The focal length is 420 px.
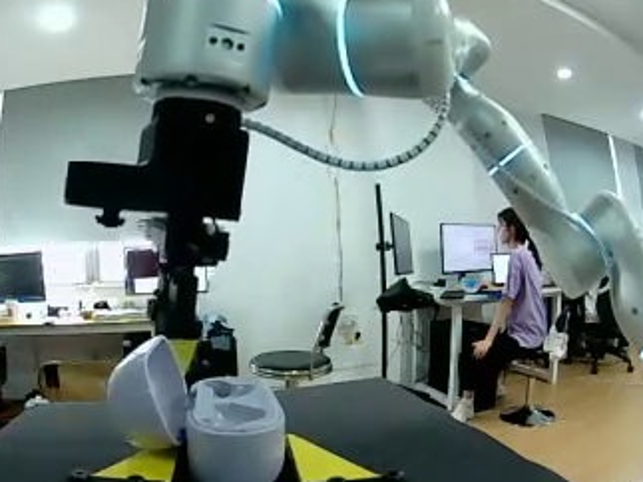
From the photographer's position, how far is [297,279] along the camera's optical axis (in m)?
3.08

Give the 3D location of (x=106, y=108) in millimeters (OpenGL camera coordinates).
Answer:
(-1558, 1040, -2745)

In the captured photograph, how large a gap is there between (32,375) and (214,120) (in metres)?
2.87

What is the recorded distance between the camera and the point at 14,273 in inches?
86.69

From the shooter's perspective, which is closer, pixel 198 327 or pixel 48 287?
pixel 198 327

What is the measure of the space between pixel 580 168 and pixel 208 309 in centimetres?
422.6

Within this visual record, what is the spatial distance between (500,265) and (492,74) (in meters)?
1.64

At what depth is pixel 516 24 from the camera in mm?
2382

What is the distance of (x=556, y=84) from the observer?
3.28 m

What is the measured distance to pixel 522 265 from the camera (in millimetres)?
2039

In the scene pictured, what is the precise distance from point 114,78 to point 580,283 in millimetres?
3225

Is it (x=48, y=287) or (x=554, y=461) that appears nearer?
(x=554, y=461)

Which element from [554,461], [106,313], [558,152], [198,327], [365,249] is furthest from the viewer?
[558,152]

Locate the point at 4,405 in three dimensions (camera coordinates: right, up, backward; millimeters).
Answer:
(-1801, -942, -1778)

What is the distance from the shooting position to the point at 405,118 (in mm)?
3368

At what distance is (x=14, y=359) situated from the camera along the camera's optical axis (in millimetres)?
2187

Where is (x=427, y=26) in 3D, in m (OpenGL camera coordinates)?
(0.092, 0.171, -0.301)

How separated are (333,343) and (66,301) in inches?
78.21

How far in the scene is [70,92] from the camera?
266.8 centimetres

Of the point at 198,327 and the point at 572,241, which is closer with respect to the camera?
the point at 198,327

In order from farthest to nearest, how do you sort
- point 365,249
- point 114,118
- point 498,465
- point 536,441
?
point 365,249 > point 114,118 > point 536,441 > point 498,465

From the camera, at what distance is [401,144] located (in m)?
3.34

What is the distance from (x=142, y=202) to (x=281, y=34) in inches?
7.04
